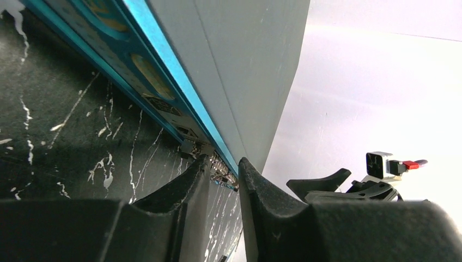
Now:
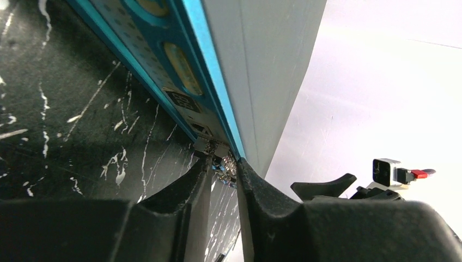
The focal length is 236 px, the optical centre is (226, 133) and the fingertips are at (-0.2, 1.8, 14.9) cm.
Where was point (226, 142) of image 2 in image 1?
[210, 142]
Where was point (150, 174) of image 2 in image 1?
[139, 177]
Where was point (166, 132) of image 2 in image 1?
[153, 136]
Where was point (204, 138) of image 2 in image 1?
[190, 140]
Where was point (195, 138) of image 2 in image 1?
[182, 141]
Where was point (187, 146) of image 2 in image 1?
[176, 149]
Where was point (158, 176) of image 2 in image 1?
[148, 179]
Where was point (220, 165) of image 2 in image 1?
[209, 165]
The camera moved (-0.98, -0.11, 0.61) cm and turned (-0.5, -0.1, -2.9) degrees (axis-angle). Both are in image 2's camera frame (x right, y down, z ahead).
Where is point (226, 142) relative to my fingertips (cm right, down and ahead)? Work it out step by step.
In image 1: (210, 142)
Lens distortion: small
Without the rotation = (210, 142) rotated by (0.5, 0.1, 2.9) degrees = (210, 139)
Disparity in x = 210 − 226 = -16 px
Pixels from centre = 210 − 226 = -16 px
Depth = (focal length × move right − pixels from centre × move ahead) ÷ disparity = (236 × (-0.98) − (-16) × 0.61) ÷ (-16) = (-231.28 − (-9.76)) ÷ (-16) = -221.52 ÷ (-16) = 13.8 cm
Right of the camera = (x − centre x) × depth ÷ focal length = (226 − 226) × 13.8 ÷ 236 = 0.0 cm
Down from the camera = (y − centre y) × depth ÷ focal length = (142 − 133) × 13.8 ÷ 236 = 0.5 cm
From the fingertips = (right, down, depth) − fingertips = (0.0, 0.5, 13.8) − (-0.2, 1.8, 14.9) = (0.2, -1.3, -1.1) cm
Would the fingertips close on that exact spot? maybe
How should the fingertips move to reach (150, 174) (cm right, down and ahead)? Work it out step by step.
In image 1: (139, 177)
Lens distortion: small
Without the rotation = (139, 177) rotated by (0.5, 0.1, 2.9) degrees = (138, 170)
Disparity in x = 138 − 150 = -12 px
Pixels from centre = 138 − 226 = -88 px
Depth = (focal length × move right − pixels from centre × move ahead) ÷ disparity = (236 × (-0.98) − (-88) × 0.61) ÷ (-12) = (-231.28 − (-53.68)) ÷ (-12) = -177.6 ÷ (-12) = 14.8 cm
Right of the camera = (x − centre x) × depth ÷ focal length = (150 − 226) × 14.8 ÷ 236 = -4.8 cm
Down from the camera = (y − centre y) × depth ÷ focal length = (174 − 133) × 14.8 ÷ 236 = 2.6 cm
From the fingertips = (right, down, depth) − fingertips = (-4.8, 2.6, 14.8) − (-0.2, 1.8, 14.9) = (-4.6, 0.8, -0.1) cm
Would the fingertips close on that exact spot? maybe
